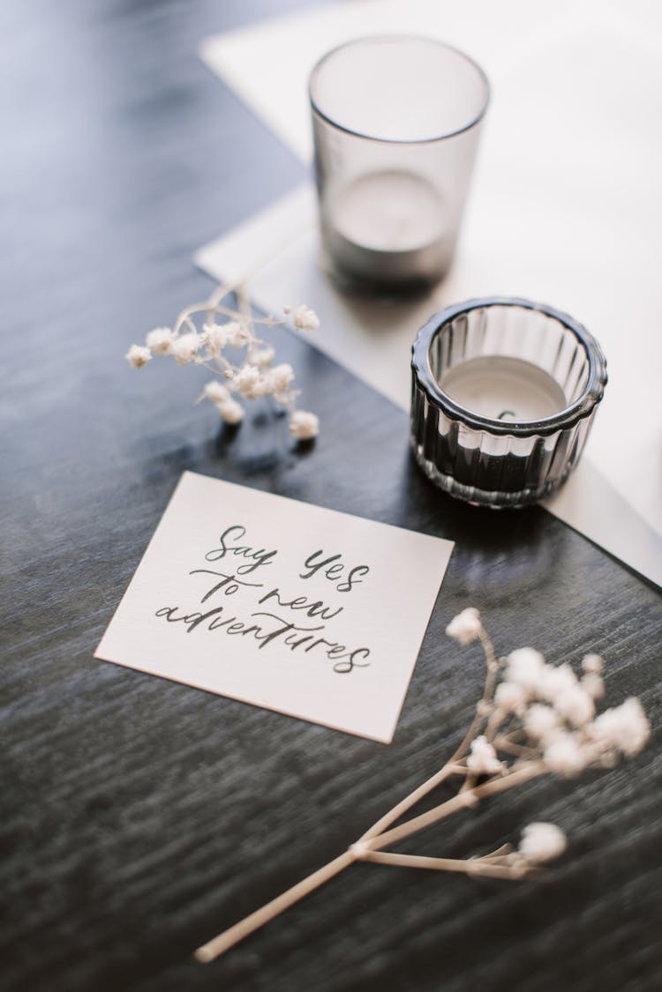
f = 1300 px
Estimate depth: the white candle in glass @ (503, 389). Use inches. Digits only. 16.4
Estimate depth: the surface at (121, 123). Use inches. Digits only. 20.2
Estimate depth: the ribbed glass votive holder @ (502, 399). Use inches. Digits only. 16.3
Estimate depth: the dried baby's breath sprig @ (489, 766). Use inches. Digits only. 14.3
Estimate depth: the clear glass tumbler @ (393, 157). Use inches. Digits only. 17.0
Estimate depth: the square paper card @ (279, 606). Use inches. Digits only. 15.7
